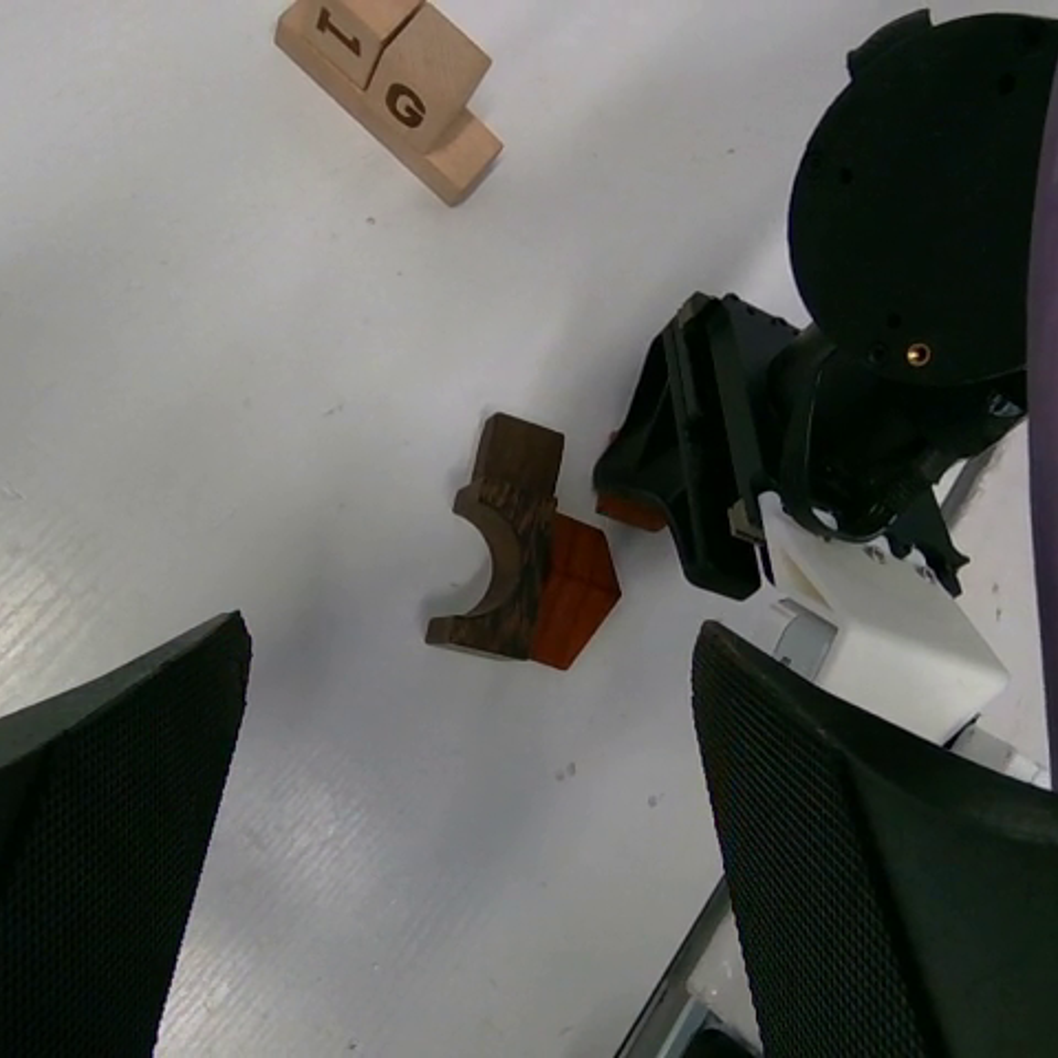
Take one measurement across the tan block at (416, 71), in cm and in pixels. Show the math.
Real size ≈ 3.2 cm
Opposite edges: (388, 46), (461, 110)
Size in pixels = √((461 - 388)² + (110 - 46)²) = 97 px
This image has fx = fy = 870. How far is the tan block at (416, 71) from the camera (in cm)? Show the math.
Depth = focal length · real size / size in pixels = 870 · 3.2 / 97 = 28.7 cm
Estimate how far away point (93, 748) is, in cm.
9.6
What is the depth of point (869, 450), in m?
0.225
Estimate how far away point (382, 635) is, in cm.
30.9
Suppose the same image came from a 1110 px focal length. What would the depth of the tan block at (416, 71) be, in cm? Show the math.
Depth = focal length · real size / size in pixels = 1110 · 3.2 / 97 = 36.6 cm
